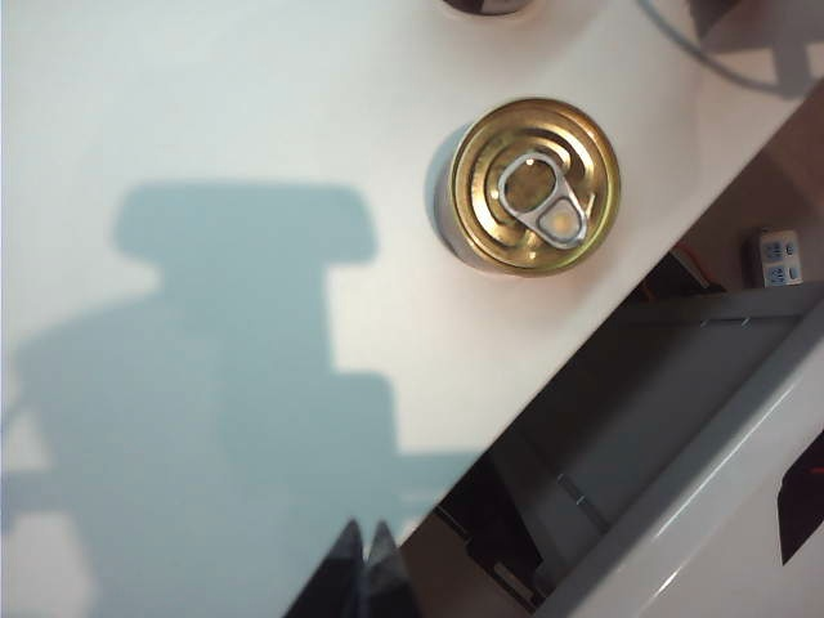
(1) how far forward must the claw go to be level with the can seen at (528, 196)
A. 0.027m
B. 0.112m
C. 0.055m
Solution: B.
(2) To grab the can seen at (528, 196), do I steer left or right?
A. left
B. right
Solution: B.
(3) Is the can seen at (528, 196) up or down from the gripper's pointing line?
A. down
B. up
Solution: B.
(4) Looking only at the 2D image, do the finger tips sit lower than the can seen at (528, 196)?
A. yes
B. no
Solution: A.
